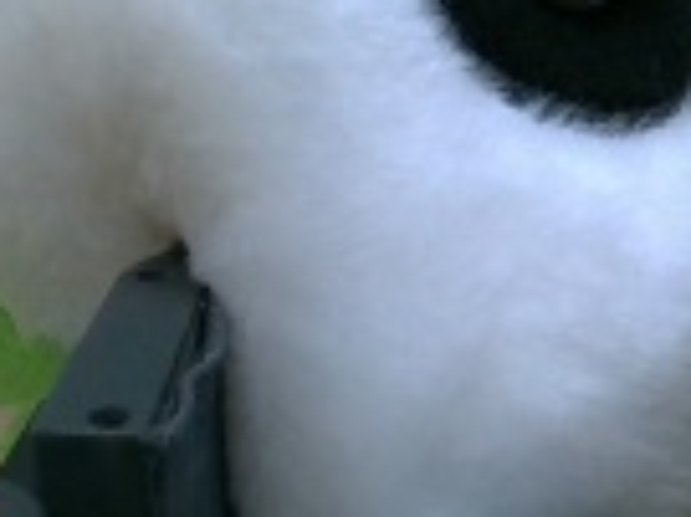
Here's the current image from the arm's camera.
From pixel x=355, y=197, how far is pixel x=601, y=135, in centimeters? 2.2cm
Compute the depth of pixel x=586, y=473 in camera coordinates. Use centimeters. 9.9cm
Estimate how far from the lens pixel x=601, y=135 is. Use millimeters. 95mm
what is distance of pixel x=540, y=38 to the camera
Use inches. 3.7in
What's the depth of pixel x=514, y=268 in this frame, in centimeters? 9.4cm
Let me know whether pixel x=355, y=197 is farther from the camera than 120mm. nope
